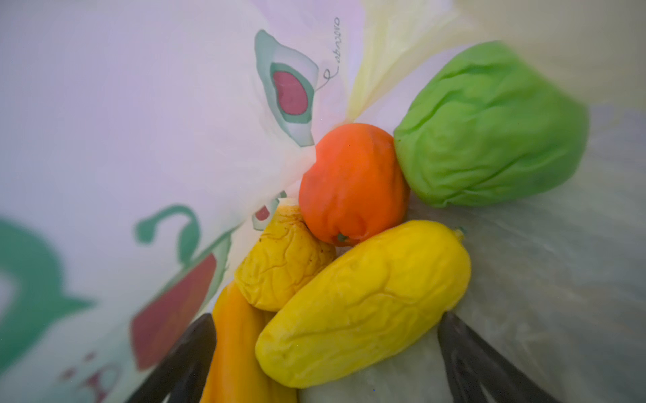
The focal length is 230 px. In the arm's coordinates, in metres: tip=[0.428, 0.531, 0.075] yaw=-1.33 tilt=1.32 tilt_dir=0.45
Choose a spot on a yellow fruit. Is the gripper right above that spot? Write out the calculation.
Yellow fruit: at (363, 303)
Going straight down, the gripper lands at: (335, 331)
Offset right in the image: about 0.016 m
Offset up in the image: about 0.006 m
Image right, in the arm's axes = (cos(yaw), sin(yaw)) = (cos(-1.33), sin(-1.33)) = (0.238, -0.971)
Image up, in the arm's axes = (-sin(yaw), cos(yaw)) = (0.971, 0.238)
Move = offset right * image right + offset up * image up = 0.016 * (0.238, -0.971) + 0.006 * (0.971, 0.238) = (0.010, -0.014) m
Target = tip + move = (0.428, 0.531) + (0.010, -0.014) = (0.438, 0.517) m
Distance to move = sqrt(0.010^2 + (-0.014)^2) = 0.017 m
Lined up (within 0.02 m)? 0.017 < 0.02, so yes
